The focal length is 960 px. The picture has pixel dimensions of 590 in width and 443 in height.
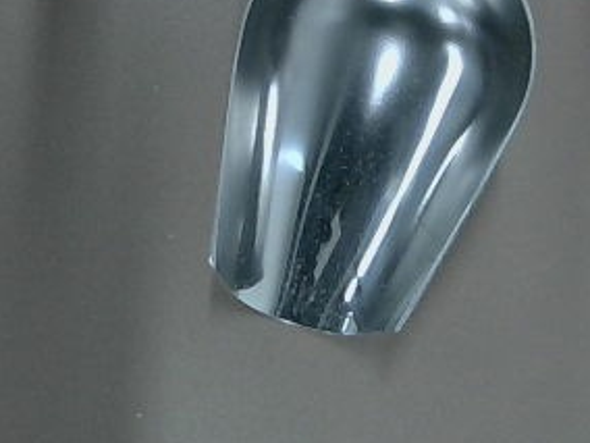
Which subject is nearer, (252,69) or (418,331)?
(252,69)

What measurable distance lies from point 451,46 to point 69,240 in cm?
15.2

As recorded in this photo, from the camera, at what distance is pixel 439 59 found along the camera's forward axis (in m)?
0.320

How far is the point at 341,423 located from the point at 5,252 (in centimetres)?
13.5

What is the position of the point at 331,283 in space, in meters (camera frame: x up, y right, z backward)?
(-0.021, 0.012, -0.333)

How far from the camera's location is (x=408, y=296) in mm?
331

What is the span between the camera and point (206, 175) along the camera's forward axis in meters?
0.350

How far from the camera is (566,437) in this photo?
35.9 centimetres

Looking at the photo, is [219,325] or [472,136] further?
[219,325]

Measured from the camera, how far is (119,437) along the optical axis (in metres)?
0.350

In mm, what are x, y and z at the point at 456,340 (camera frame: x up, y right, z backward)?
(-42, 58, -356)

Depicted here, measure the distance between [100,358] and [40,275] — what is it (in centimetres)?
3.7

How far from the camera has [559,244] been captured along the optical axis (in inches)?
14.10

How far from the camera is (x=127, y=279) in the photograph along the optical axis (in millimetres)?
349

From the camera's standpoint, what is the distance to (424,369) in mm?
356

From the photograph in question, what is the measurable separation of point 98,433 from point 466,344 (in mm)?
135

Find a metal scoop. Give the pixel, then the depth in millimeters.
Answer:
[379, 142], 326 millimeters
